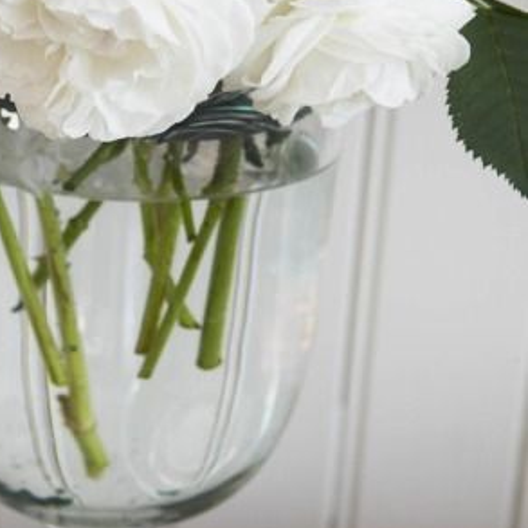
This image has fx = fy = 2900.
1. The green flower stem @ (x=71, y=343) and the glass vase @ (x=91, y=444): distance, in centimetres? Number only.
3
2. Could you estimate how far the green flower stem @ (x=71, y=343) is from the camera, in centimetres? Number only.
75
